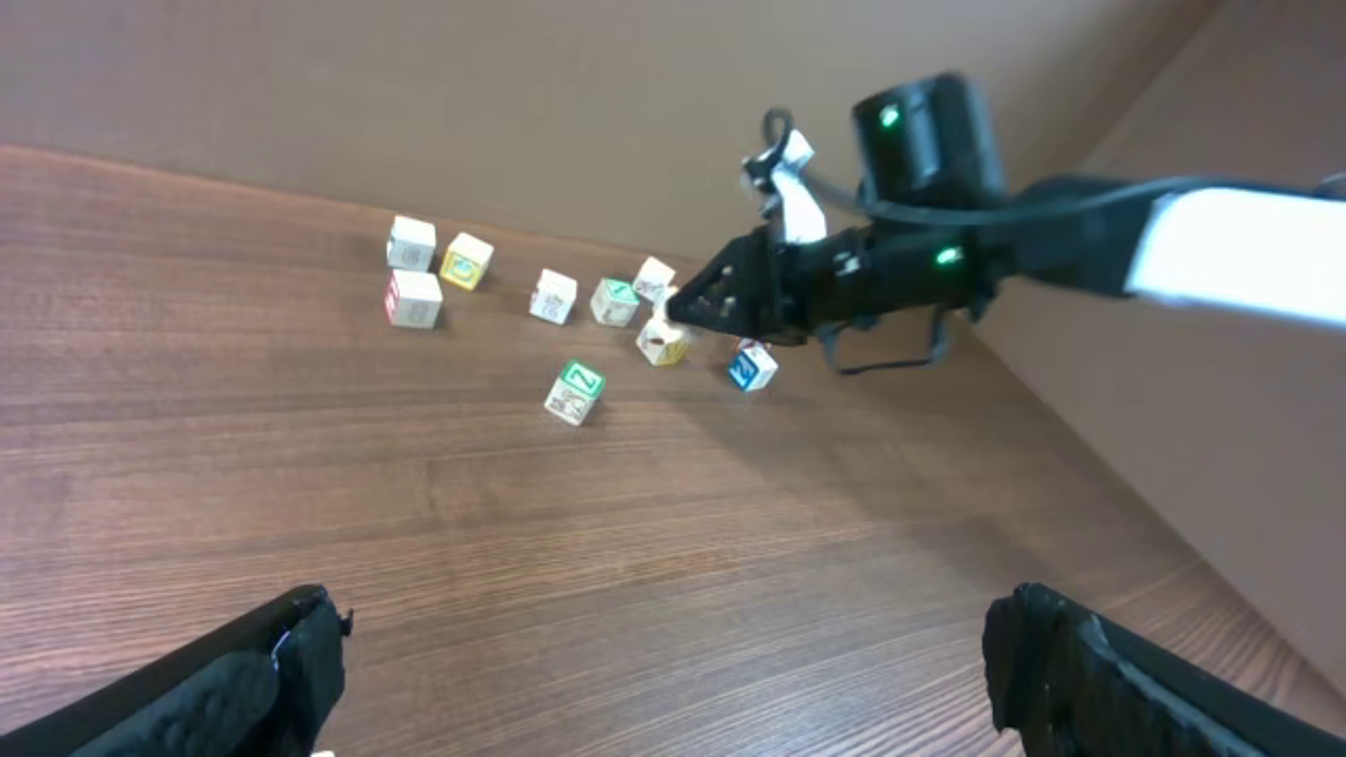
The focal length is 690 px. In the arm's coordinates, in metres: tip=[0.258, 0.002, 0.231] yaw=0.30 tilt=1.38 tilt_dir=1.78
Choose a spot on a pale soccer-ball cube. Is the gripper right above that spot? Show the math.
Pale soccer-ball cube: pixel (577, 390)
Where the gripper would land: below the image
Error right in the image: about 0.033 m
Error up in the image: about 0.323 m
Image right, in the arm's axes = (cos(yaw), sin(yaw)) = (cos(0.30), sin(0.30)) = (0.955, 0.296)
Image up, in the arm's axes = (-sin(yaw), cos(yaw)) = (-0.296, 0.955)
Move = error right * image right + error up * image up = 0.033 * (0.955, 0.296) + 0.323 * (-0.296, 0.955) = (-0.064, 0.318) m
Target = tip + move = (0.258, 0.002) + (-0.064, 0.318) = (0.194, 0.320) m
Length of the move = sqrt((-0.064)^2 + 0.318^2) = 0.324 m
Lined up (within 0.02 m)? 0.324 >= 0.02, so no
